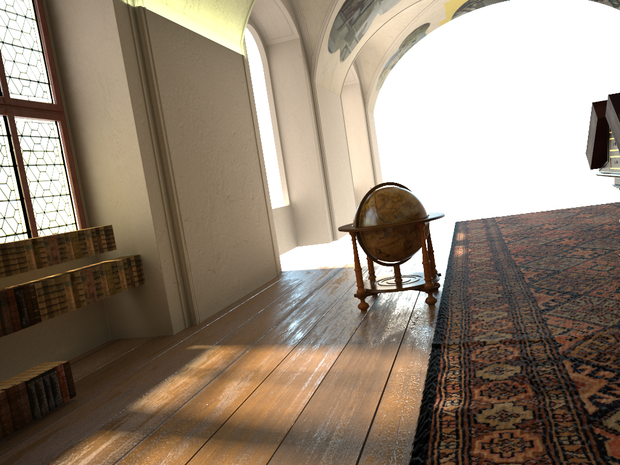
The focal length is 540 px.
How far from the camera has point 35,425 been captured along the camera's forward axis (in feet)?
13.9

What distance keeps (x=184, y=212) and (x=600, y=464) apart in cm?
552

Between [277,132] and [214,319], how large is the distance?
791 centimetres

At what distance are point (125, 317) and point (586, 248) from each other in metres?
6.54

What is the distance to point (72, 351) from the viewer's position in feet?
20.2

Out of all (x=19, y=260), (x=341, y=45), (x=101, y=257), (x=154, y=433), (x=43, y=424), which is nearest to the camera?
(x=154, y=433)

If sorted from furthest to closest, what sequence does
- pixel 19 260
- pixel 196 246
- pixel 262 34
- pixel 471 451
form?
pixel 262 34 > pixel 196 246 > pixel 19 260 > pixel 471 451

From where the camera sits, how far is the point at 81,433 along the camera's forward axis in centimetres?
392

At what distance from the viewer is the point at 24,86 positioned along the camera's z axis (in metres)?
5.89

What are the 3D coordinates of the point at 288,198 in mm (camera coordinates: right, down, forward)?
(-563, -1178, 14065)

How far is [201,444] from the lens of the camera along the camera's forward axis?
3449 mm

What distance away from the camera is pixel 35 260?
195 inches

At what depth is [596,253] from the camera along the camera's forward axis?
739 cm

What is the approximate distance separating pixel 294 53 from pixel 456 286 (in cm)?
896

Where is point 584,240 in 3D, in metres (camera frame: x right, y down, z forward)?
(4.37, -0.04, 8.55)

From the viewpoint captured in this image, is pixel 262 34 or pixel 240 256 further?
pixel 262 34

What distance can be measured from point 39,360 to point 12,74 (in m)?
3.07

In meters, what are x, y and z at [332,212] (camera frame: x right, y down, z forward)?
(0.61, -0.81, 14.31)

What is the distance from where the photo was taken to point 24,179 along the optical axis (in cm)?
565

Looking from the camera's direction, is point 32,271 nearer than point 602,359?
No

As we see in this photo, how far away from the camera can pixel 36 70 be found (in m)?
6.09

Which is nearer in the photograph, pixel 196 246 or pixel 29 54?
pixel 29 54

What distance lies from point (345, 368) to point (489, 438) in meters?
1.67
